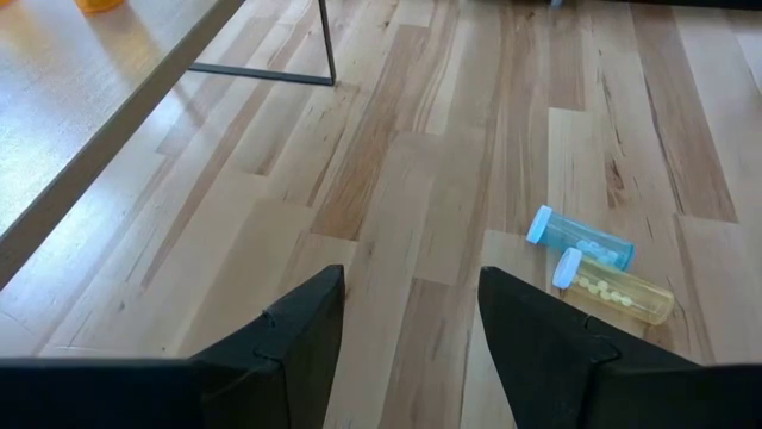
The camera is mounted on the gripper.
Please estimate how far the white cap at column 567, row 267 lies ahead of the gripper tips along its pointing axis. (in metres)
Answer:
Still 0.116 metres.
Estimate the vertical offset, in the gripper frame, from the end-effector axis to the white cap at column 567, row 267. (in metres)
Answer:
The up/down move of the end effector in its own frame that lines it up with the white cap at column 567, row 267 is 0.054 metres down.
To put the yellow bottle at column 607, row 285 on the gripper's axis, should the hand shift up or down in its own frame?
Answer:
For pointing at the yellow bottle at column 607, row 285, the required vertical shift in the end effector's frame is down.
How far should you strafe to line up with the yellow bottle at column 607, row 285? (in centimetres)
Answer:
13.2 centimetres to the right to line up with the yellow bottle at column 607, row 285.
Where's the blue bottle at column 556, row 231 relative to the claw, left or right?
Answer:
Right, that's it.
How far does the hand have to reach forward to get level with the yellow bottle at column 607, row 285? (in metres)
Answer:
Still 0.118 metres.
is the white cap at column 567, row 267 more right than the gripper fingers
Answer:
Yes
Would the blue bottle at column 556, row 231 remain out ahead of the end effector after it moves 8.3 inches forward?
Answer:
No
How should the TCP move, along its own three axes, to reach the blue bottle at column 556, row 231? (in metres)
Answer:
In the end effector's own frame, reaching the blue bottle at column 556, row 231 takes a move of 0.105 metres to the right, 0.041 metres down and 0.142 metres forward.
